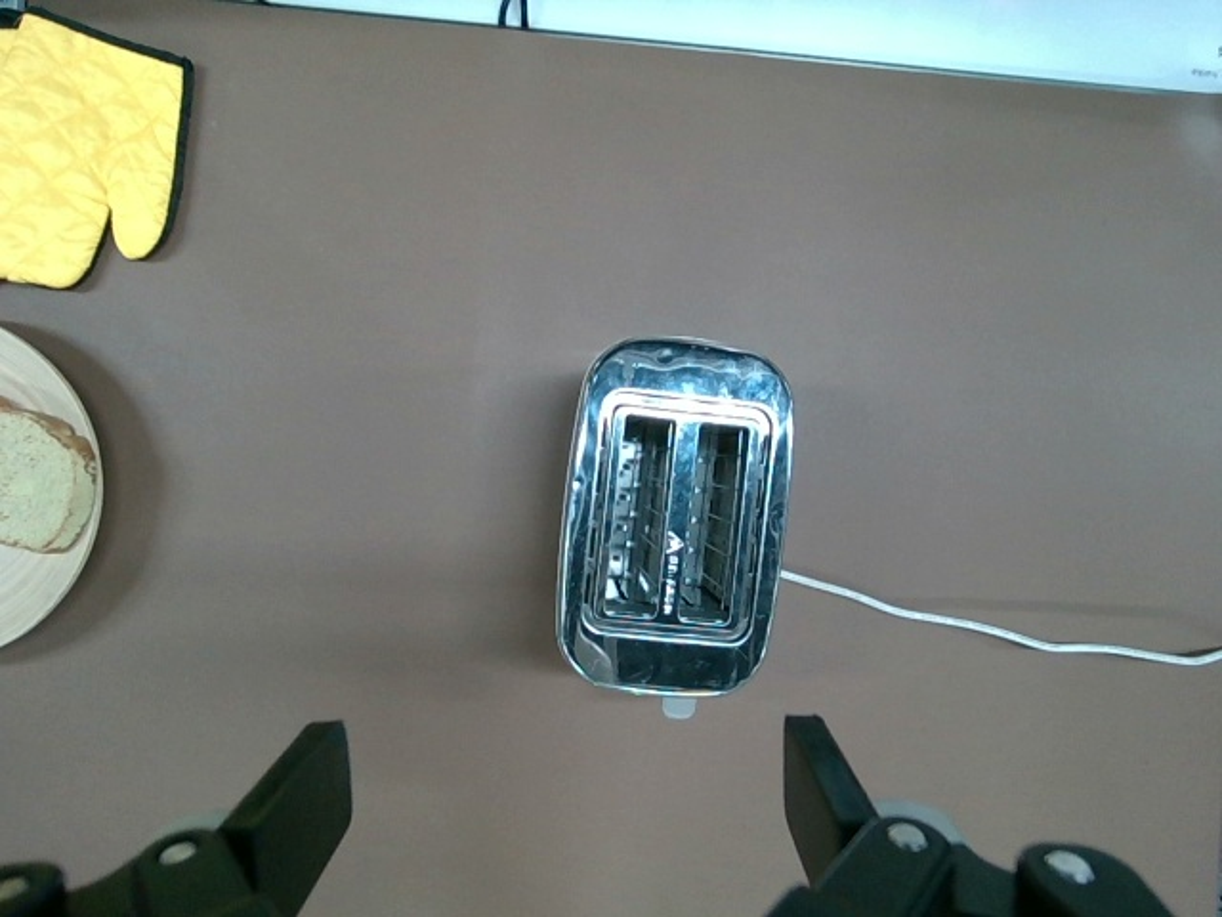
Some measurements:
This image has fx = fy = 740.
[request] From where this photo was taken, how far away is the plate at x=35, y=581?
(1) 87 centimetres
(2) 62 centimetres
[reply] (2)
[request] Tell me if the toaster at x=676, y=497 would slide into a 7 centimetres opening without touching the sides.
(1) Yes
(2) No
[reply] (2)
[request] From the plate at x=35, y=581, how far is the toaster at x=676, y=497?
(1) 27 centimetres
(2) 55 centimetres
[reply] (2)
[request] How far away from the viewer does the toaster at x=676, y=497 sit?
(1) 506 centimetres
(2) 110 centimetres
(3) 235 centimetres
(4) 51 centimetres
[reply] (4)
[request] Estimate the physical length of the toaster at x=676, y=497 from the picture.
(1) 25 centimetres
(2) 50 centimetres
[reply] (1)
